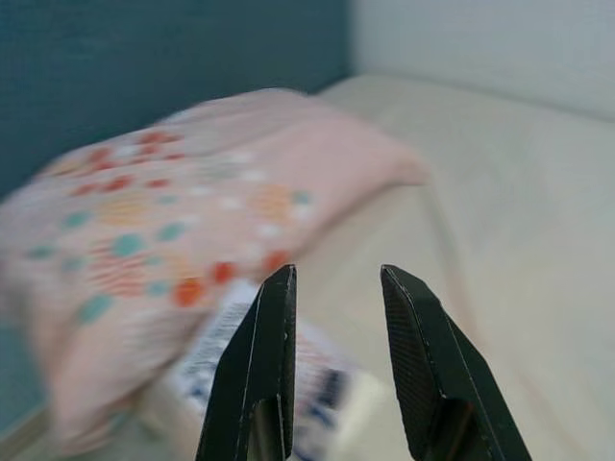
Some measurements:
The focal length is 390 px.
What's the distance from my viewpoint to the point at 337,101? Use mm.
It's about 891 mm away.

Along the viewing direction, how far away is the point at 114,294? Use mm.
Close to 400 mm.

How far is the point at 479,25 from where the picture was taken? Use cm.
Approximately 80.2 cm.

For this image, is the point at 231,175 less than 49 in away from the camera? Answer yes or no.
yes

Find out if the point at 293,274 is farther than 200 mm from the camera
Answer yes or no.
no

